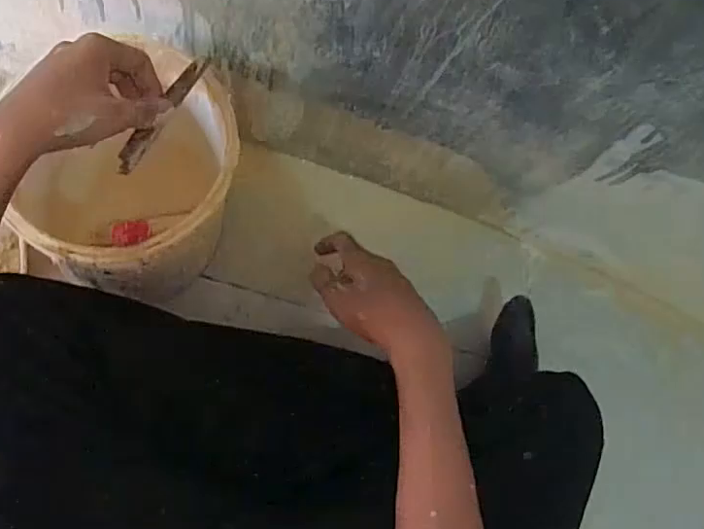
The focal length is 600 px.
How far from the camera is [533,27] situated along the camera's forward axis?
1.231ft

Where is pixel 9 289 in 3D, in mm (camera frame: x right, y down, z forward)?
(-247, 16, 384)

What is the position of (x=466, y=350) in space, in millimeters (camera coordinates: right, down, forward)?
(120, 84, 604)

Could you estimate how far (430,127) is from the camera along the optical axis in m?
0.517

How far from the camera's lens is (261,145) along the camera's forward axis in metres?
0.595

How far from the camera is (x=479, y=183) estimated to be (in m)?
0.587

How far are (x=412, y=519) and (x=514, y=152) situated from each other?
0.317m

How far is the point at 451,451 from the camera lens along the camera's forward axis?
39.4 cm

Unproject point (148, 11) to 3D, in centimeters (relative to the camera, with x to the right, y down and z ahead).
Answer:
(-15.2, -20.8, 43.4)

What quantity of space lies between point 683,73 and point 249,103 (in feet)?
1.254

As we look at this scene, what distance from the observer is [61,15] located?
446mm

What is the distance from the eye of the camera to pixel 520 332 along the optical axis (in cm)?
54.6

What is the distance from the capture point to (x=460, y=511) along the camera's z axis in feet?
1.253

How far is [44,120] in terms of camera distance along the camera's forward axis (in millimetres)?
282

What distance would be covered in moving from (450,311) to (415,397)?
8.85 inches
